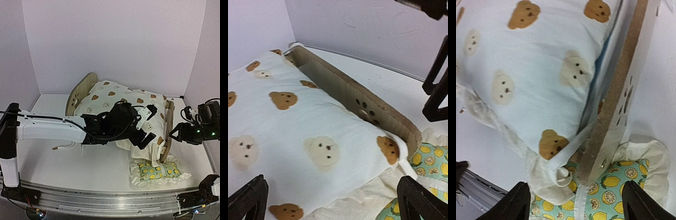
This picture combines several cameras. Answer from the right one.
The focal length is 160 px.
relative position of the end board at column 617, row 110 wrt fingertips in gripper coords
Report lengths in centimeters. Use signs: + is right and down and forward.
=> 3.7, -2.7, 6.3
